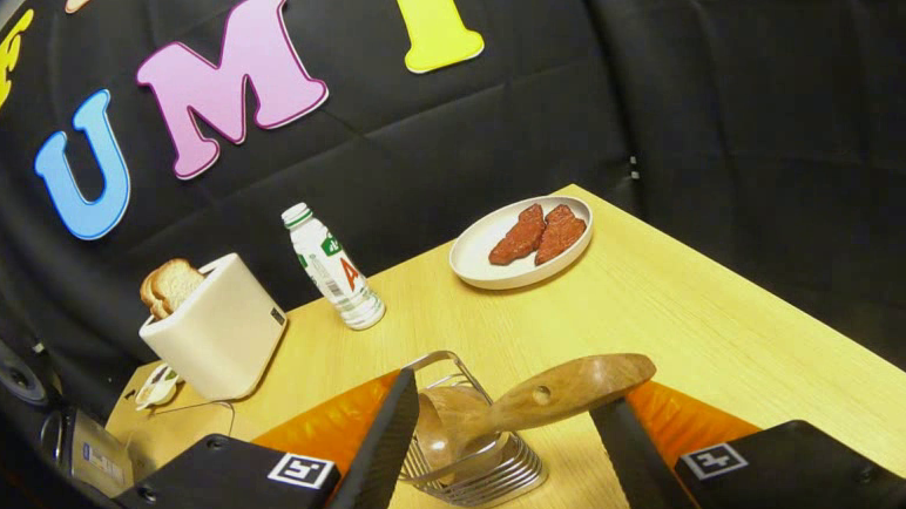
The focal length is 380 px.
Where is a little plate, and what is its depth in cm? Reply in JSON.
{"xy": [497, 277], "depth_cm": 43.7}
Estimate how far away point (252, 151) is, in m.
0.622
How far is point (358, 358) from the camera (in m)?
0.417
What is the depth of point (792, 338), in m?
0.209
